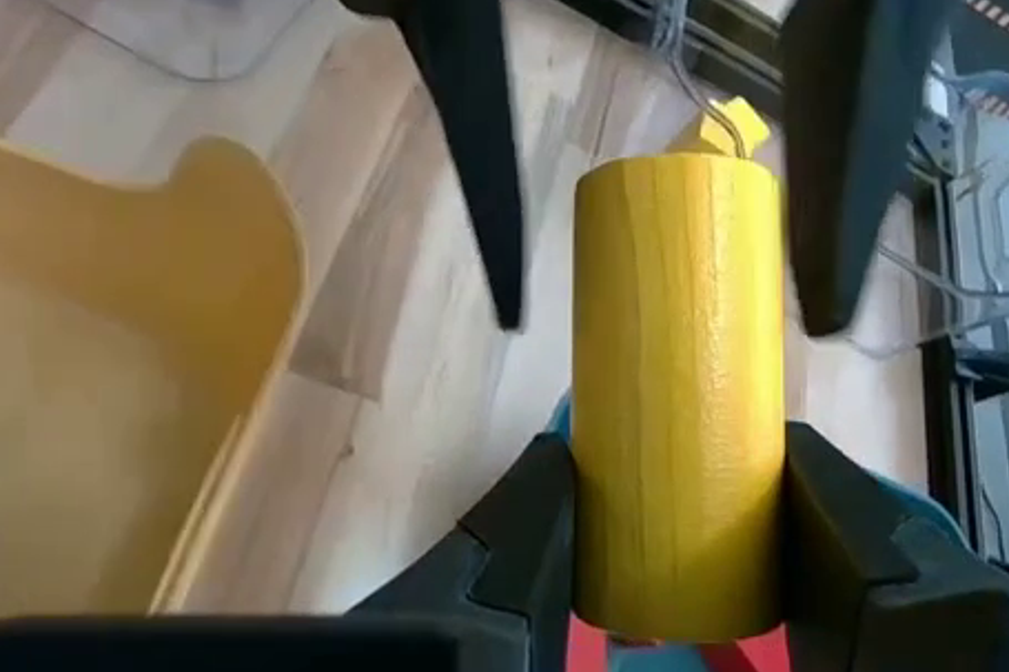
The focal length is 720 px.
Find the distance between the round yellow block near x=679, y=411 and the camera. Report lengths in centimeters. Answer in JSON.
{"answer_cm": 9.0}
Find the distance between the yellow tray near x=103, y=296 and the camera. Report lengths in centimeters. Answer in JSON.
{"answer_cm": 26.0}
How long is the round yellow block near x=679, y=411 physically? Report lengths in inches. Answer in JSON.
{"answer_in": 2.4}
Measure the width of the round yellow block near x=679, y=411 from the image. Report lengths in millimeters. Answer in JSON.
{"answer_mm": 27}
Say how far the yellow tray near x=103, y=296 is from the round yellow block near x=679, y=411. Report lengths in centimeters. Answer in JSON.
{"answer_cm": 25.2}
